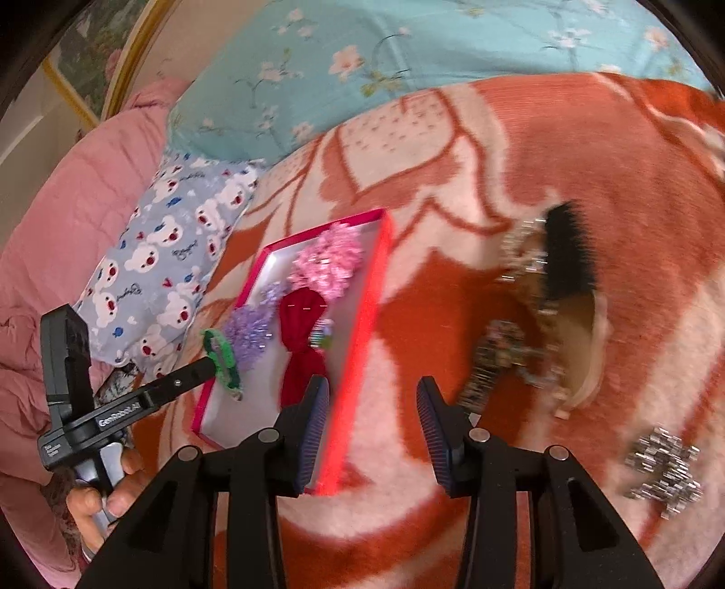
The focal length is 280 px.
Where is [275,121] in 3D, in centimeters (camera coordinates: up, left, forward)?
(38.6, 18.9, 45.1)

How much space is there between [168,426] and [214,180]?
1.655 feet

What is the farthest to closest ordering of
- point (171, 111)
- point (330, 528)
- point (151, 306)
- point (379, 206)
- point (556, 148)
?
point (171, 111)
point (151, 306)
point (379, 206)
point (556, 148)
point (330, 528)

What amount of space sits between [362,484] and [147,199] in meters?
0.663

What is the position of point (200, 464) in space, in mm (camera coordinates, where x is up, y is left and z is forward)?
(-45, 49, 61)

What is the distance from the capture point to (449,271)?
255mm

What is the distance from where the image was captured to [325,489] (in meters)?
0.169

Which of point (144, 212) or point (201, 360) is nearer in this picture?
point (201, 360)

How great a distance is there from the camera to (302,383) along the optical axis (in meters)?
0.234

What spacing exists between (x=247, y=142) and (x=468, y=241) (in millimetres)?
548

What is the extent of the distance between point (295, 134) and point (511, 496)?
0.611 metres

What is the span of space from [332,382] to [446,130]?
0.360 meters

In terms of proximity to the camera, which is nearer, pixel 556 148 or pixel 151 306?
pixel 556 148

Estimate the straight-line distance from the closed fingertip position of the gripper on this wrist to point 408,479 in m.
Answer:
0.100

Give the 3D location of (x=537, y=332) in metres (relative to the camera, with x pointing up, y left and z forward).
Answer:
(-0.016, -0.128, 0.184)

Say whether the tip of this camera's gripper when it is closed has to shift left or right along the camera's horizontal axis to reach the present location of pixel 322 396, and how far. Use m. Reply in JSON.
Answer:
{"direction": "left", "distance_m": 0.020}

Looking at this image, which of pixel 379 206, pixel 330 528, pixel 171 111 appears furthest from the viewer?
pixel 171 111

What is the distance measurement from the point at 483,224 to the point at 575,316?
16.0 cm

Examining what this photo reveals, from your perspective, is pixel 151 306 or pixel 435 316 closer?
pixel 435 316

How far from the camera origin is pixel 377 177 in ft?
1.211

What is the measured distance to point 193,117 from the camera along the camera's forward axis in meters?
0.456

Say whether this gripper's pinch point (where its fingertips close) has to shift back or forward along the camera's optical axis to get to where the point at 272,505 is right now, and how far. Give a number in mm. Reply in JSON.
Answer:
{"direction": "back", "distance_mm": 74}

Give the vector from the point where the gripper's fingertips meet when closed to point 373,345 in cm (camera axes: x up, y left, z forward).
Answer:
(0.5, -0.3, 11.9)

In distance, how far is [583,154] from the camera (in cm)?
20.3

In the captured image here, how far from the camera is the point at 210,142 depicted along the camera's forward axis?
0.519 m

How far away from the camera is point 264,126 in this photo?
1.526 feet

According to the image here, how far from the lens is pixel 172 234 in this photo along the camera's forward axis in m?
0.437
